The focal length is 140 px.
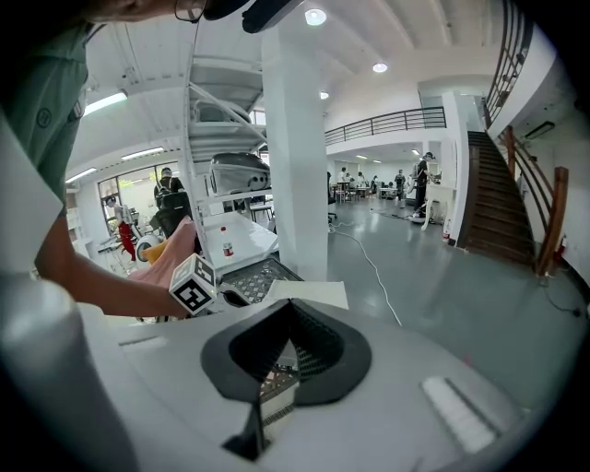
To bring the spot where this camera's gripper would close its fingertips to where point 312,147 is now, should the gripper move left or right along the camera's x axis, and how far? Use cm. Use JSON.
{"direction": "right", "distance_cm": 10.4}

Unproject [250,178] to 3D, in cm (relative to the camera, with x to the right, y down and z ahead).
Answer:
(-25.9, -31.6, 80.8)

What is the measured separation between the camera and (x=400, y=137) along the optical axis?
12.478 ft

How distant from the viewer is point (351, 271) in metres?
1.196

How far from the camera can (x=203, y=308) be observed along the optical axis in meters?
0.184

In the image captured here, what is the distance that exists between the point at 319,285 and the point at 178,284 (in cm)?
38.9

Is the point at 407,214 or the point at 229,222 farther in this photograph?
the point at 407,214

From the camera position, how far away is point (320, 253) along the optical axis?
854 mm

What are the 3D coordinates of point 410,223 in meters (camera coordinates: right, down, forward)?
(2.242, -0.121, 2.184)

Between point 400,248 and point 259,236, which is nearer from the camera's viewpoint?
point 259,236

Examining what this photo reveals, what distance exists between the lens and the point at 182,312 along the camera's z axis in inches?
7.64

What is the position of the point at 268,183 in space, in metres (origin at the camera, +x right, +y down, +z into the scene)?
(-0.163, -0.314, 0.918)

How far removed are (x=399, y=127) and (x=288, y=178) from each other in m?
6.125

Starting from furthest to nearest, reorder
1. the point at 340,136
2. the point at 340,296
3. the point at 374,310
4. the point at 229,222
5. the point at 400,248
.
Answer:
1. the point at 340,136
2. the point at 229,222
3. the point at 400,248
4. the point at 374,310
5. the point at 340,296

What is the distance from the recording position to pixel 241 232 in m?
1.382

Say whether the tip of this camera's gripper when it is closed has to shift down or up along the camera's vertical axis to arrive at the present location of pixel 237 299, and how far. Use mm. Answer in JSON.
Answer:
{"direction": "down", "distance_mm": 105}

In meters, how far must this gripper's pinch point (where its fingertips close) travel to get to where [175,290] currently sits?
0.188

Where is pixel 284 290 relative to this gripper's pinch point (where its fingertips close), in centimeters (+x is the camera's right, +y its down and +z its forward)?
(-2.1, 15.4, 34.3)

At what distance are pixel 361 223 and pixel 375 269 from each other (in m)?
1.443

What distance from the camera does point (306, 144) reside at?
1.995 feet

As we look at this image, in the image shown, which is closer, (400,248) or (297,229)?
(297,229)

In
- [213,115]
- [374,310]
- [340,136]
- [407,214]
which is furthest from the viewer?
[340,136]

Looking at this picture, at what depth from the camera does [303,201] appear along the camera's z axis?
26.99 inches

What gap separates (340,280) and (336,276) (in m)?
0.068

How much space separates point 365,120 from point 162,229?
7.087 meters

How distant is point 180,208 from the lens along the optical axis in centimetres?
137.5

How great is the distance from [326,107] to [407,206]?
6.038 m
